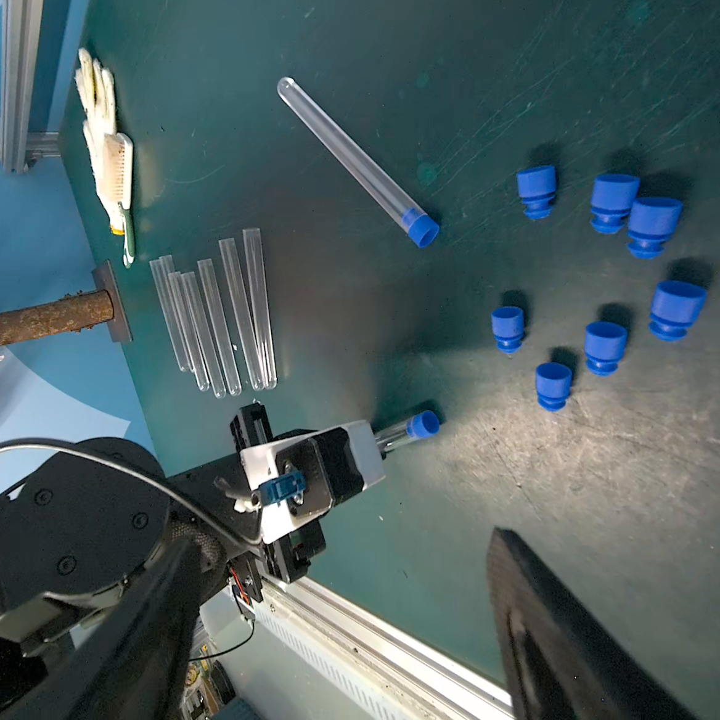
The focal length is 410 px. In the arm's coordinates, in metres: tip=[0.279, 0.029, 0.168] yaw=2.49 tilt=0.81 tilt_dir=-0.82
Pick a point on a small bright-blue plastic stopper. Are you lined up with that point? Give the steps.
Small bright-blue plastic stopper: at (539, 179)
Where the gripper would land if lowered vertically: (580, 355)
Gap right in the picture ≈ -0.026 m
Gap up in the picture ≈ 0.076 m
Picture right, in the arm's axes = (cos(yaw), sin(yaw)) = (cos(2.49), sin(2.49)) = (-0.795, 0.606)
Picture up, in the arm's axes = (-sin(yaw), cos(yaw)) = (-0.606, -0.795)
Move = gap right × picture right + gap up × picture up = -0.026 × (-0.795, 0.606) + 0.076 × (-0.606, -0.795) = (-0.025, -0.076) m
Target = tip + move = (0.279, 0.029) + (-0.025, -0.076) = (0.254, -0.047) m
Distance to move = √((-0.025)² + (-0.076)²) = 0.080 m
Lined up (within 0.02 m)? 0.080 ≥ 0.02, so no
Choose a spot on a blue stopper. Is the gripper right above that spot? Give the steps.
Blue stopper: at (678, 299)
Where the gripper would land if lowered vertically: (580, 355)
Gap right in the picture ≈ 0.031 m
Gap up in the picture ≈ 0.036 m
Picture right, in the arm's axes = (cos(yaw), sin(yaw)) = (cos(2.49), sin(2.49)) = (-0.795, 0.606)
Picture up, in the arm's axes = (-sin(yaw), cos(yaw)) = (-0.606, -0.795)
Move = gap right × picture right + gap up × picture up = 0.031 × (-0.795, 0.606) + 0.036 × (-0.606, -0.795) = (-0.046, -0.010) m
Target = tip + move = (0.279, 0.029) + (-0.046, -0.010) = (0.233, 0.019) m
Distance to move = √((-0.046)² + (-0.010)²) = 0.047 m
Lined up (within 0.02 m)? 0.047 ≥ 0.02, so no
